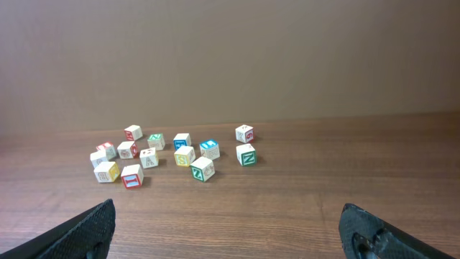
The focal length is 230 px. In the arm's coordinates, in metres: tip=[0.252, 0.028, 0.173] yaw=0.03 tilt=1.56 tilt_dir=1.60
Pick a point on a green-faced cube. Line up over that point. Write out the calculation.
Green-faced cube: at (246, 157)
Spot straight below the gripper: below the image
Offset right in the image ≈ 0.016 m
Offset up in the image ≈ 0.310 m
Image right, in the arm's axes = (cos(yaw), sin(yaw)) = (cos(0.03), sin(0.03)) = (1.000, 0.030)
Image up, in the arm's axes = (-sin(yaw), cos(yaw)) = (-0.030, 1.000)
Move = offset right × image right + offset up × image up = 0.016 × (1.000, 0.030) + 0.310 × (-0.030, 1.000) = (0.007, 0.310) m
Target = tip + move = (0.252, 0.028) + (0.007, 0.310) = (0.259, 0.338) m
Distance to move = √(0.007² + 0.310²) = 0.310 m
Lined up to begin with (within 0.02 m)? 0.310 ≥ 0.02, so no
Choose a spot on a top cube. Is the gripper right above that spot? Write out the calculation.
Top cube: at (245, 130)
Spot straight below the gripper: below the image
Offset right in the image ≈ 0.020 m
Offset up in the image ≈ 0.401 m
Image right, in the arm's axes = (cos(yaw), sin(yaw)) = (cos(0.03), sin(0.03)) = (1.000, 0.030)
Image up, in the arm's axes = (-sin(yaw), cos(yaw)) = (-0.030, 1.000)
Move = offset right × image right + offset up × image up = 0.020 × (1.000, 0.030) + 0.401 × (-0.030, 1.000) = (0.008, 0.402) m
Target = tip + move = (0.252, 0.028) + (0.008, 0.402) = (0.260, 0.430) m
Distance to move = √(0.008² + 0.402²) = 0.402 m
Lined up (within 0.02 m)? 0.402 ≥ 0.02, so no
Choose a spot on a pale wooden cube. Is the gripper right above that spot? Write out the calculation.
Pale wooden cube: at (106, 171)
Spot straight below the gripper: below the image
Offset right in the image ≈ -0.251 m
Offset up in the image ≈ 0.290 m
Image right, in the arm's axes = (cos(yaw), sin(yaw)) = (cos(0.03), sin(0.03)) = (1.000, 0.030)
Image up, in the arm's axes = (-sin(yaw), cos(yaw)) = (-0.030, 1.000)
Move = offset right × image right + offset up × image up = -0.251 × (1.000, 0.030) + 0.290 × (-0.030, 1.000) = (-0.260, 0.282) m
Target = tip + move = (0.252, 0.028) + (-0.260, 0.282) = (-0.008, 0.310) m
Distance to move = √((-0.260)² + 0.282²) = 0.384 m
Lined up (within 0.02 m)? 0.384 ≥ 0.02, so no
